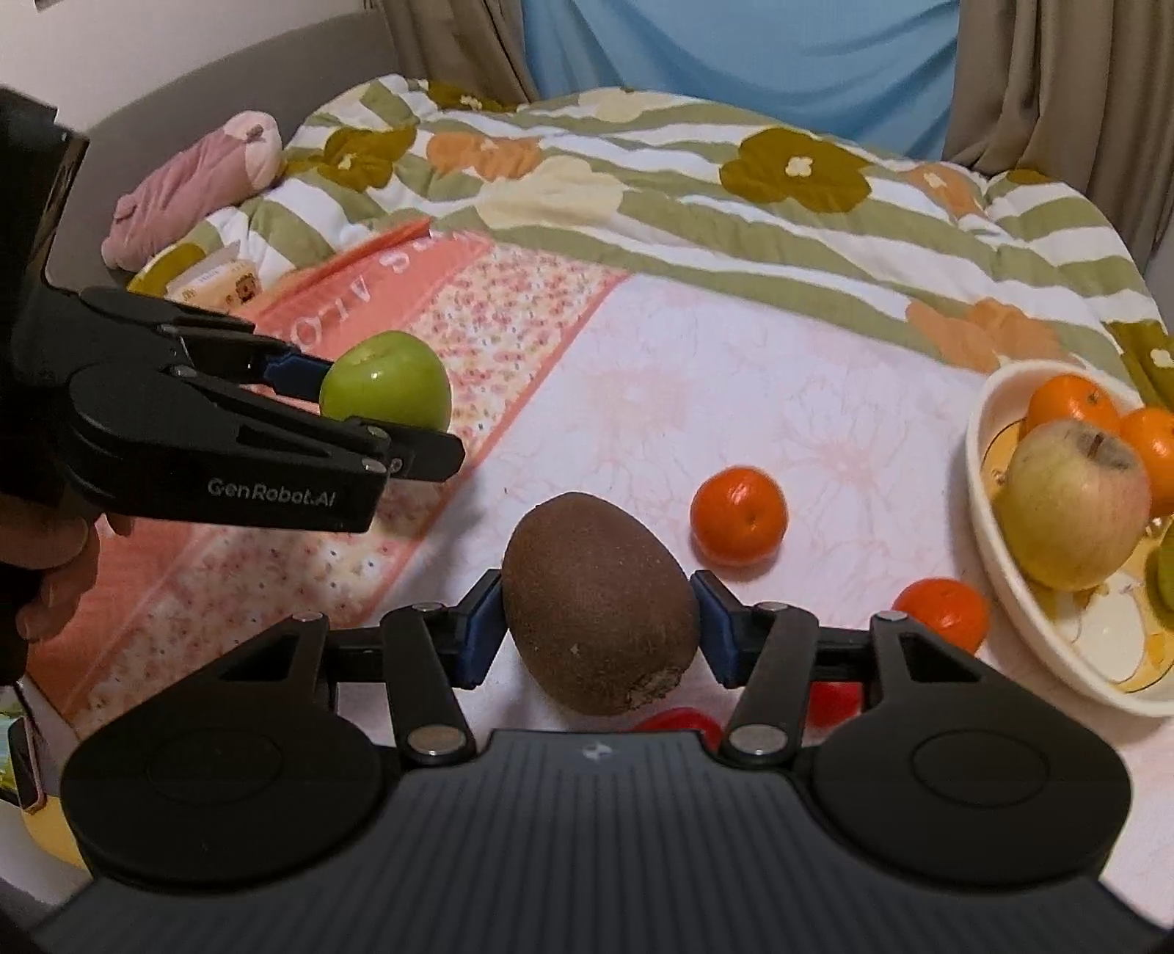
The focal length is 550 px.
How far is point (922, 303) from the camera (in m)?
0.595
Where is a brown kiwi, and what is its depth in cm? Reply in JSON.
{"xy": [599, 601], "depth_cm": 11.5}
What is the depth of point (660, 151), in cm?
87.5
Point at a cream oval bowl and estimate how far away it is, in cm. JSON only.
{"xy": [986, 529], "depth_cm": 16.8}
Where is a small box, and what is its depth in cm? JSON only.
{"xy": [219, 282], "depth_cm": 63.6}
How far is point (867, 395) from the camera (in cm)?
26.0
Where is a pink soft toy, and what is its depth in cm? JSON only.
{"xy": [195, 180], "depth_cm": 69.8}
